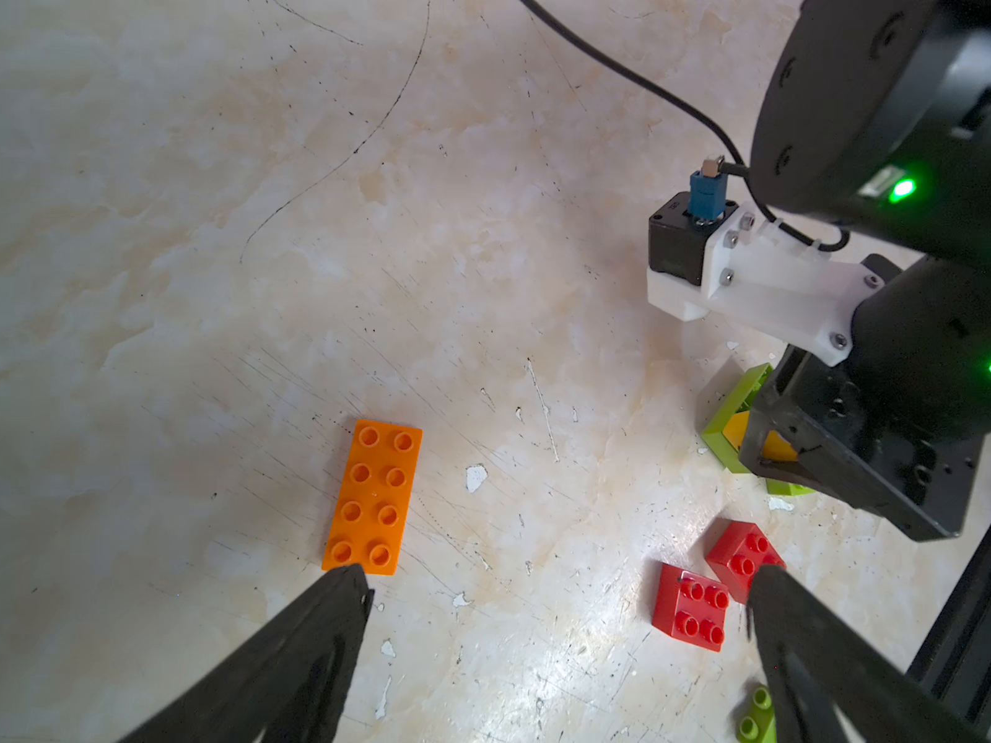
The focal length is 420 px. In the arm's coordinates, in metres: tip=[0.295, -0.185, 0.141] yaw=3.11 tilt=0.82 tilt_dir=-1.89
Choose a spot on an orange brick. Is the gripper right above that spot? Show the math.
Orange brick: at (372, 495)
Going straight down, the gripper lands at: (476, 537)
Offset right in the image ≈ -0.052 m
Offset up in the image ≈ 0.019 m
Image right, in the arm's axes = (cos(yaw), sin(yaw)) = (cos(3.11), sin(3.11)) = (-1.000, 0.032)
Image up, in the arm's axes = (-sin(yaw), cos(yaw)) = (-0.032, -1.000)
Move = offset right * image right + offset up * image up = -0.052 * (-1.000, 0.032) + 0.019 * (-0.032, -1.000) = (0.051, -0.021) m
Target = tip + move = (0.295, -0.185) + (0.051, -0.021) = (0.346, -0.206) m
Length of the move = sqrt(0.051^2 + (-0.021)^2) = 0.055 m
Lined up (within 0.02 m)? 0.055 >= 0.02, so no
